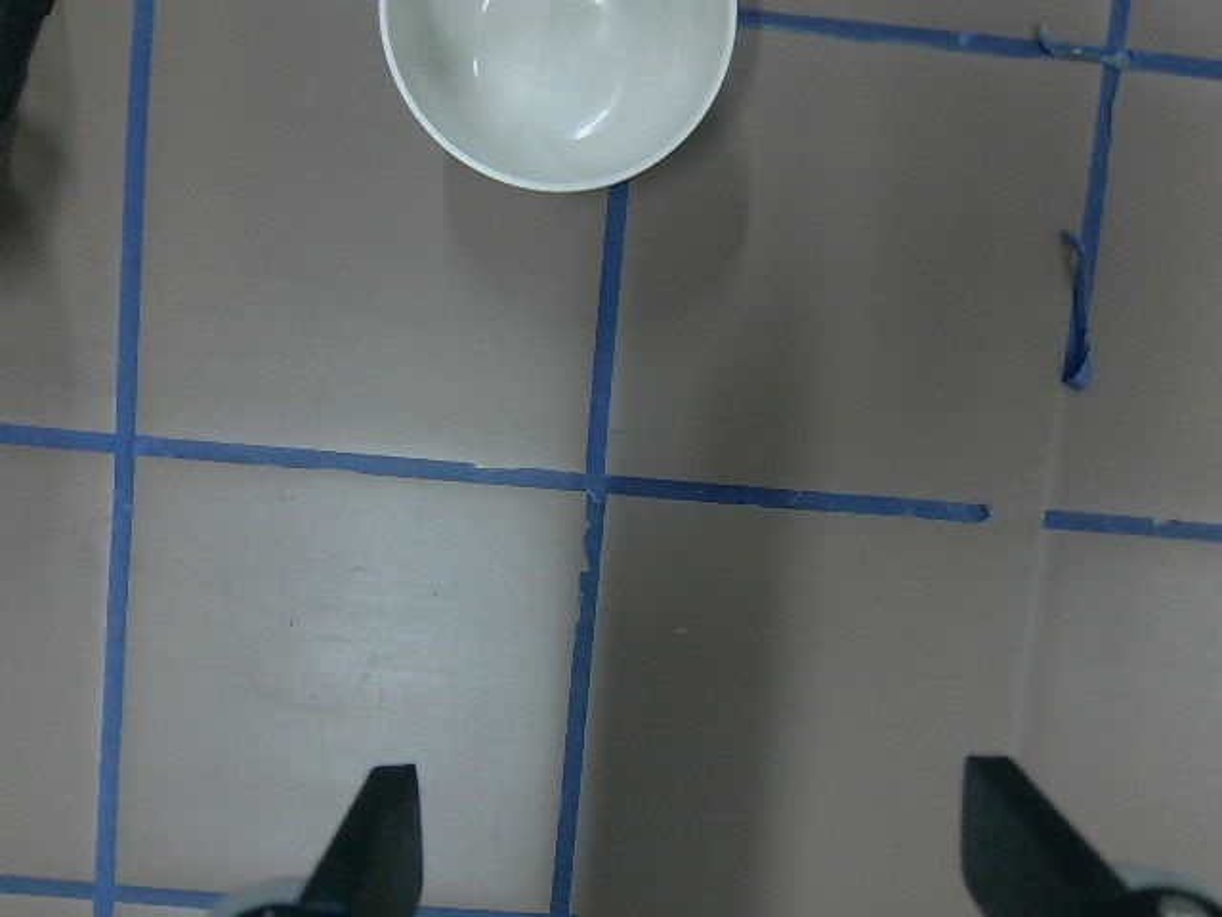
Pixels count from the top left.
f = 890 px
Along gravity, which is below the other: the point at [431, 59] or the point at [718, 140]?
The point at [718, 140]

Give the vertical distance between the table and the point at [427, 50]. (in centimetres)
About 4.1 centimeters

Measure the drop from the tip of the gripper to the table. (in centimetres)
About 30.5 centimeters

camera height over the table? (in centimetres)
About 46.0 centimeters

